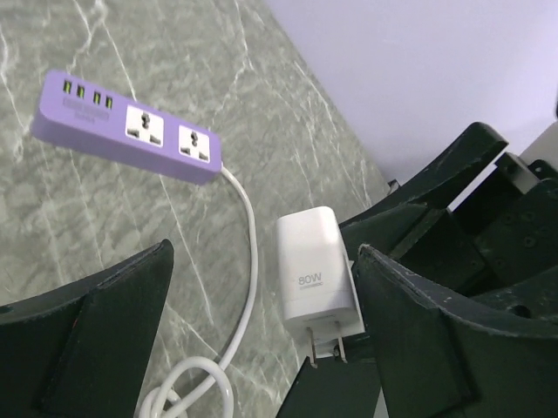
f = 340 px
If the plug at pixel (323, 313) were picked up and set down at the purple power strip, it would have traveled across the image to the left.
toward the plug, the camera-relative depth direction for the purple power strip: closer
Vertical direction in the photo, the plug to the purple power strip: up.
